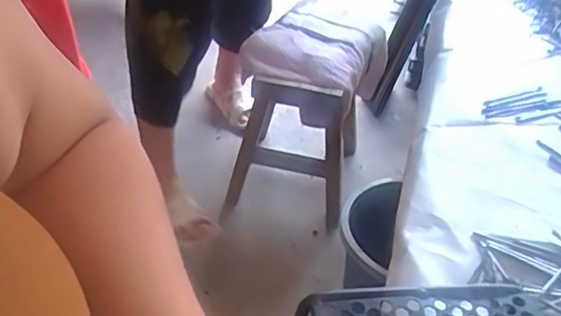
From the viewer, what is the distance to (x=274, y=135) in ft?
5.208

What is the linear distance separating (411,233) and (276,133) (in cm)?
105.1

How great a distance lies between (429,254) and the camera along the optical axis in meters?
0.528

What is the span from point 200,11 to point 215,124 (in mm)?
456

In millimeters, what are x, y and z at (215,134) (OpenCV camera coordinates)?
(-164, -60, 1494)

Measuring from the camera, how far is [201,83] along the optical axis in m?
1.618

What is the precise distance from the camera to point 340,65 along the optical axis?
113.7 centimetres

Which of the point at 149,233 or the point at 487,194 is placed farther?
the point at 487,194

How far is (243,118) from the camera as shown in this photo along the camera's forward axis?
143.5 cm

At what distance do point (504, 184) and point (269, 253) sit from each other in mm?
584

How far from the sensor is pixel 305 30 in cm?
117.1

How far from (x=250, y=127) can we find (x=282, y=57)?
187mm

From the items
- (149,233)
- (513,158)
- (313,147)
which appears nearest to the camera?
(149,233)

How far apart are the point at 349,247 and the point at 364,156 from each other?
2.477ft

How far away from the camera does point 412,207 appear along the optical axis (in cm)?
58.8

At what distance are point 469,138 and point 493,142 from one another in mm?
29

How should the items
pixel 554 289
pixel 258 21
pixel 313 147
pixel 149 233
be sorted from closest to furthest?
pixel 149 233 → pixel 554 289 → pixel 258 21 → pixel 313 147

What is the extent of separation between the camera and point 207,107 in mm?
1554

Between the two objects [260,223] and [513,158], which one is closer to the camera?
[513,158]

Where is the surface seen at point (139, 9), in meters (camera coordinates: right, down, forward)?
(-0.252, -0.265, 1.058)

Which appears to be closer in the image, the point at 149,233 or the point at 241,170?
the point at 149,233

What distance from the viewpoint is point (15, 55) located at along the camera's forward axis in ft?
0.947

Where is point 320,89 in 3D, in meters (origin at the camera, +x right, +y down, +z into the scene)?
(0.072, -0.123, 1.065)
